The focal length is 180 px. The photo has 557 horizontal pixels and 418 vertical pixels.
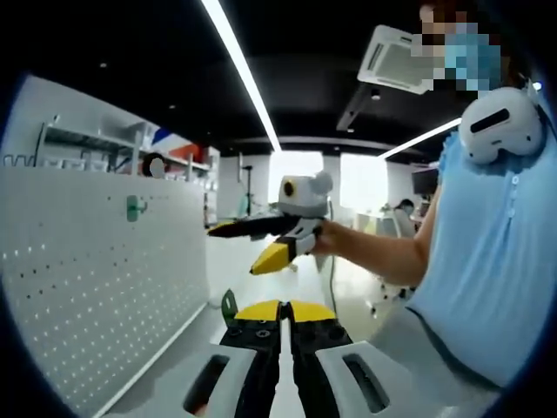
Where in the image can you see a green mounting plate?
(135, 207)

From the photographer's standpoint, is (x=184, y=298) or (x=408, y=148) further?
(x=408, y=148)

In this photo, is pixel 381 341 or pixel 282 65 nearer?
pixel 381 341

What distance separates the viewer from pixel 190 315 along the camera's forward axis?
40.2 centimetres

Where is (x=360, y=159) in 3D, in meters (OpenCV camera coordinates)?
(2.404, -1.637, 5.097)

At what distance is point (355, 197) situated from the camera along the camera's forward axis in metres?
5.144

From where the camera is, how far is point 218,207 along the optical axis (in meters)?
4.760

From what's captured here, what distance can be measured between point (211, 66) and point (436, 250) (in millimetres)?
2834

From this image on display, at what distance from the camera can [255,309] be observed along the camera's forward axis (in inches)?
3.53

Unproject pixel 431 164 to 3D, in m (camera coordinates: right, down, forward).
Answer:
(5.234, -1.735, 4.735)

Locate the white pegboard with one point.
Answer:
(96, 270)

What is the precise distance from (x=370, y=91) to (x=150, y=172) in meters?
3.315

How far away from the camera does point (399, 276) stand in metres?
0.301

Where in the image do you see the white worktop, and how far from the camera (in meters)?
(202, 329), 0.378 meters

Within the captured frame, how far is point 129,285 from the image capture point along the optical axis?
0.718 feet

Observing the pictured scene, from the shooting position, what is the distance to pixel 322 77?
7.334ft

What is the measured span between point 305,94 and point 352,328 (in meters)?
3.504

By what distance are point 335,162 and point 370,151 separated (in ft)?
4.055

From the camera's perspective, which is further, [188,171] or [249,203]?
[188,171]

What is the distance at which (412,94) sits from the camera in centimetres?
208.7
